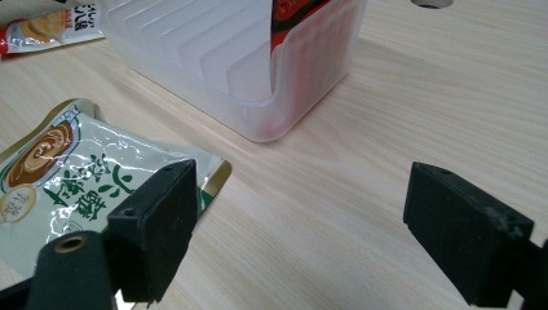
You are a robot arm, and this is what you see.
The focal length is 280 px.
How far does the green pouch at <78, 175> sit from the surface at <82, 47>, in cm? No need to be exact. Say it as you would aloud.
Twenty-two centimetres
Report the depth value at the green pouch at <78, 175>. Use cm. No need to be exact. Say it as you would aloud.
Twenty centimetres
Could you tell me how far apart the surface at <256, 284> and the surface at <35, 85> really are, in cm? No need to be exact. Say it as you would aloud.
Thirty-two centimetres
